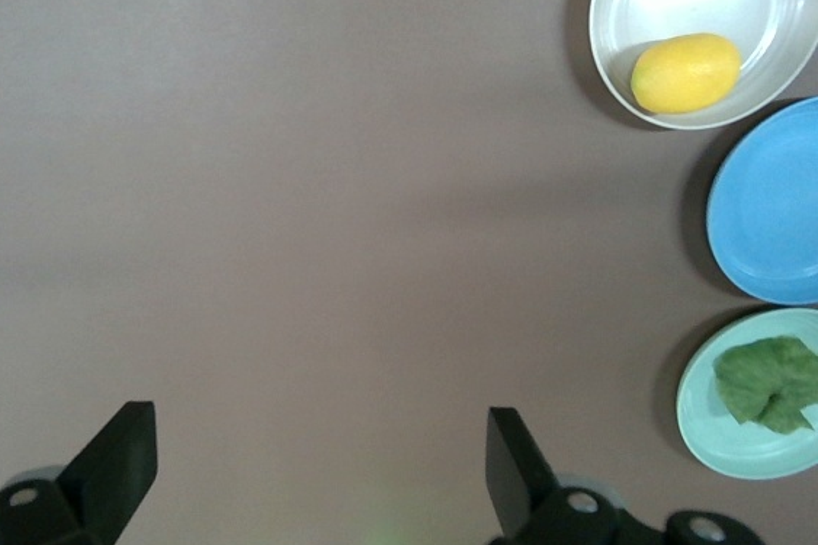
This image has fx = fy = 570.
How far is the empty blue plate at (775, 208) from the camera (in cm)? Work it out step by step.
Real span ≈ 17.1 cm
Opposite edges: (762, 121), (762, 300)
Apparent span = 300 - 121 = 179 px
Depth = focal length × real span / apparent span = 570 × 17.1 / 179 = 54.5 cm
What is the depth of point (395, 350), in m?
0.575
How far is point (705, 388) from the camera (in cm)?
58.0
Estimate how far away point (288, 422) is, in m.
0.599
